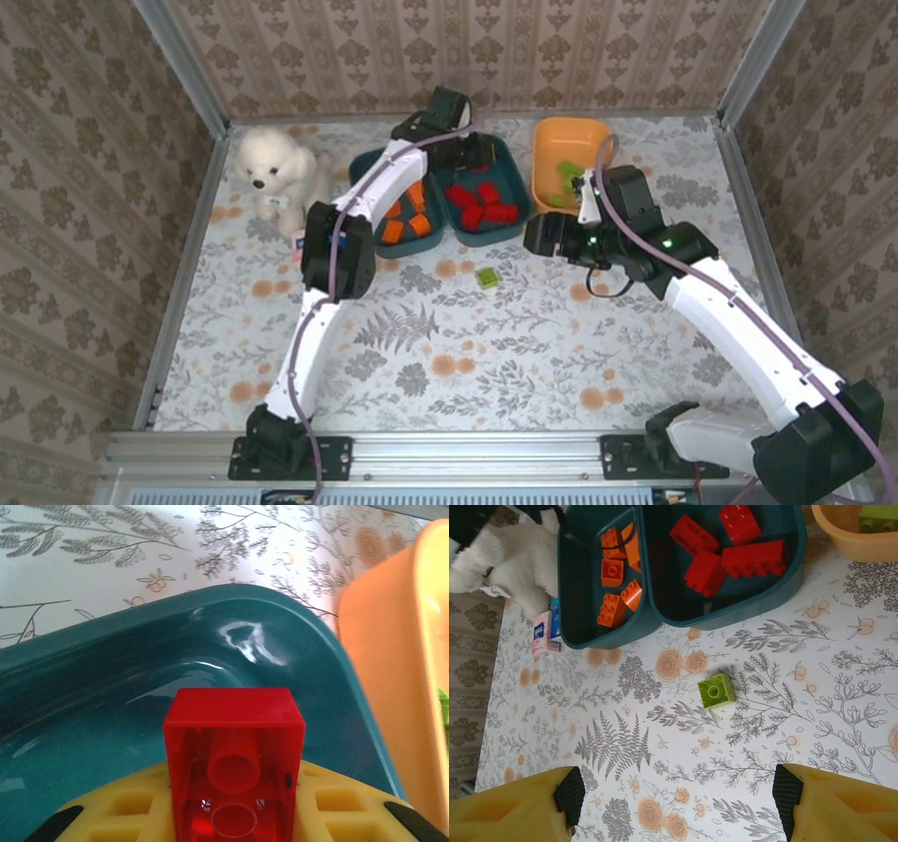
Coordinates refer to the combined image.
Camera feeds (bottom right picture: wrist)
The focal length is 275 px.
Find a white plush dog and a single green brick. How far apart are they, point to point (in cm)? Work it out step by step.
White plush dog: pixel (498, 554), depth ≈ 41.7 cm
Single green brick: pixel (717, 691), depth ≈ 30.4 cm
Offset across the image ≈ 37.9 cm
Depth offset = 41.7 - 30.4 = 11.3 cm
Total distance = √(offset across the image² + depth offset²) = √(37.9² + 11.3²) = 39.5 cm
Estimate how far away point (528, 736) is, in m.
0.525
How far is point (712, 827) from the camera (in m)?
0.301
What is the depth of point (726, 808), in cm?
29.6
